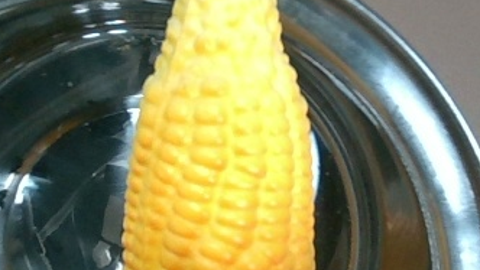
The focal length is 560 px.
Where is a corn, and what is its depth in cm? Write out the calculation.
Pixel: (220, 194)
Opposite edges: (125, 206), (313, 206)
Size in pixels = 313 − 125 = 188 px
Physical size ≈ 4.0 cm
Depth = focal length × physical size ÷ size in pixels = 560 × 4.0 ÷ 188 = 11.9 cm
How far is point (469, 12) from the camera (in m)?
0.293
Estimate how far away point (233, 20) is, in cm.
10.8
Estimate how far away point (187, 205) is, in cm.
11.0
